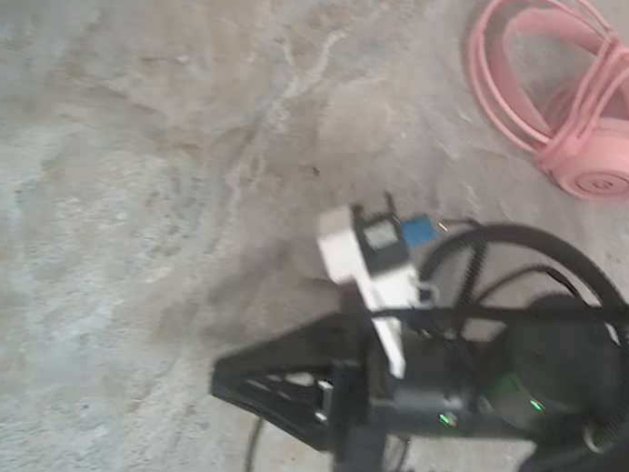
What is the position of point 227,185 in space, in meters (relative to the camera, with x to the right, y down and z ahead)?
(-0.061, -0.037, 0.471)

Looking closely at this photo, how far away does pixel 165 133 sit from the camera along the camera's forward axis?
0.46m

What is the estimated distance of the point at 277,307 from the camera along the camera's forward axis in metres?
0.47

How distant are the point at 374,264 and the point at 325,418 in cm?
9.6

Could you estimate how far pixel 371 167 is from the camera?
20.43 inches

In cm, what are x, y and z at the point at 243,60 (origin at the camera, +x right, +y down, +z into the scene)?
(-5.5, -13.3, 49.5)

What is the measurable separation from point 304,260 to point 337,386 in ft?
0.46

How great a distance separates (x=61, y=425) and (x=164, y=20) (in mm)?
268

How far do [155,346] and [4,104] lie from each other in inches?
6.98

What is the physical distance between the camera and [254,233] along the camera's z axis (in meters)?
0.47

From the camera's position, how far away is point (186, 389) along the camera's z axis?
1.432 feet

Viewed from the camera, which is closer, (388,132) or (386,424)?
(386,424)

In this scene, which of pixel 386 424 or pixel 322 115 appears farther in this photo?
pixel 322 115

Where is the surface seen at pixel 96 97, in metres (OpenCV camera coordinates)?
(-0.148, -0.093, 0.450)

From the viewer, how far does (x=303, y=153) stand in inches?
19.65

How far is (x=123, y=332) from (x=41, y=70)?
17.4 centimetres

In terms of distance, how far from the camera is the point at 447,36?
1.901ft

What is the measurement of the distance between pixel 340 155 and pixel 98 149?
0.18 metres

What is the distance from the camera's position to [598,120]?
0.52m

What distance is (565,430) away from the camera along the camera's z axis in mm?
302
